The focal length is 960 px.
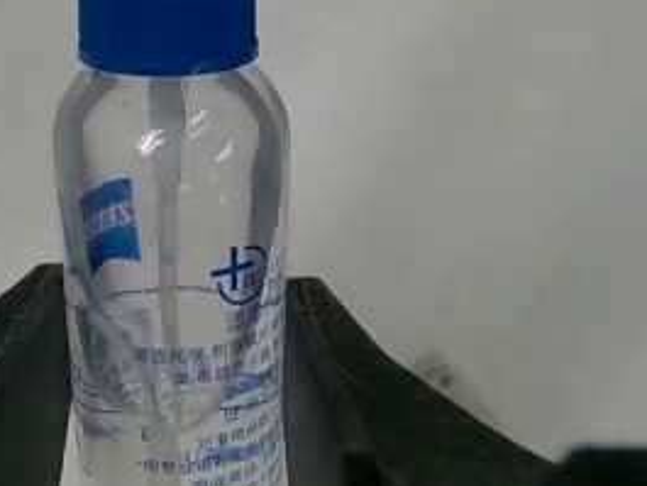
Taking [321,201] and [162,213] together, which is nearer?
[162,213]

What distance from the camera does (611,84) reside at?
378 mm

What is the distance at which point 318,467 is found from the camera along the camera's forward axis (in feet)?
0.318

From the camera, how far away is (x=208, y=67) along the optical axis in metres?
0.111

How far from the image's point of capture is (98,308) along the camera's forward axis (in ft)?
0.396

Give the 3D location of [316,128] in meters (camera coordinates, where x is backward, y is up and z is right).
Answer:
(-0.347, 0.042, -0.003)

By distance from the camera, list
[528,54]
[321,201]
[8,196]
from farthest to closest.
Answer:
[528,54] > [321,201] > [8,196]

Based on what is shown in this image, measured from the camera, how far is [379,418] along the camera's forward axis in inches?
3.56

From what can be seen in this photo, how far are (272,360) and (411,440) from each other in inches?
1.81

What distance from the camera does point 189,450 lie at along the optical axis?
126 mm

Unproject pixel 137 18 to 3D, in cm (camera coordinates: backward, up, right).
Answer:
(-10.7, 2.6, -2.1)

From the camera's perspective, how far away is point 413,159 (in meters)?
0.355

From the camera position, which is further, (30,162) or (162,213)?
(30,162)

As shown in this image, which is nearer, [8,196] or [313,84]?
[8,196]

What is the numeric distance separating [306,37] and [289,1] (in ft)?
0.050

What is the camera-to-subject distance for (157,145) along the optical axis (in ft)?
0.369

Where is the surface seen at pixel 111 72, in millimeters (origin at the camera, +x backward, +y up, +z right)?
(-111, 20, -25)

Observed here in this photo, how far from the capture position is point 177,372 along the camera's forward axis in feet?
0.400

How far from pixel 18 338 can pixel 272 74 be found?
24.8cm

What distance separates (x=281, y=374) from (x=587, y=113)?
0.272m

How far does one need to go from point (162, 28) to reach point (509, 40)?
0.925ft

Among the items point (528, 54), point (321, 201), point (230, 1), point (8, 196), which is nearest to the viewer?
point (230, 1)

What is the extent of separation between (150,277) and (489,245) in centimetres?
25.4
